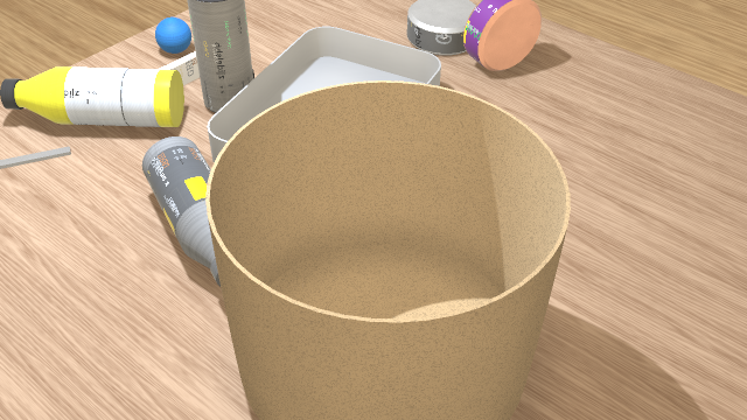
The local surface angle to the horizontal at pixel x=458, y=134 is 90 degrees.
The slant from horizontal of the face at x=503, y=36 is 90 degrees.
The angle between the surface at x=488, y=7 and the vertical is 55 degrees.
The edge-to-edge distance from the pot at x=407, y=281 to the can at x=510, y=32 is 264 millimetres.
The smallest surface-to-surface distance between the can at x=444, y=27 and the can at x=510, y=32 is 17 millimetres.
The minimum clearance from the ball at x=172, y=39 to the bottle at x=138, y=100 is 85 millimetres.
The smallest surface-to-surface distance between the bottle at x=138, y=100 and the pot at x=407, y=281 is 215 millimetres.
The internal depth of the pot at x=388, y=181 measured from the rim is 159 millimetres.
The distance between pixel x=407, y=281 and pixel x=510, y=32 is 339 millimetres.
